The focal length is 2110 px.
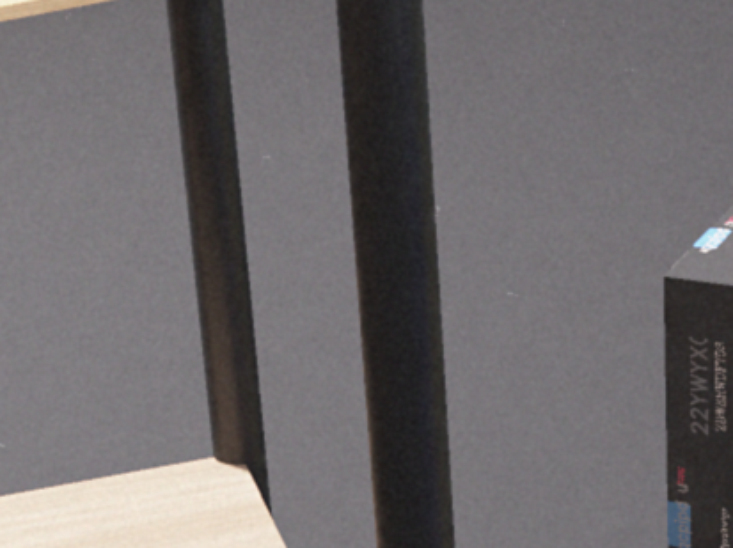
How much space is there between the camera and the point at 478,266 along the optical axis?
1.23m

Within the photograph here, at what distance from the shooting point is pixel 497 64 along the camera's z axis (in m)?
1.60

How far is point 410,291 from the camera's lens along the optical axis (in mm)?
337

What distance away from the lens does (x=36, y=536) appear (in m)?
0.51

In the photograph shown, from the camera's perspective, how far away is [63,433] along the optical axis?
3.475 ft

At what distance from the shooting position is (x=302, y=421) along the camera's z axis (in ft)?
3.46

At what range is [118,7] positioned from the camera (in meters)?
1.83

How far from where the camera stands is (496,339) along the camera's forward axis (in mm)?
1128

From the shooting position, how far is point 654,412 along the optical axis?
1.03 m
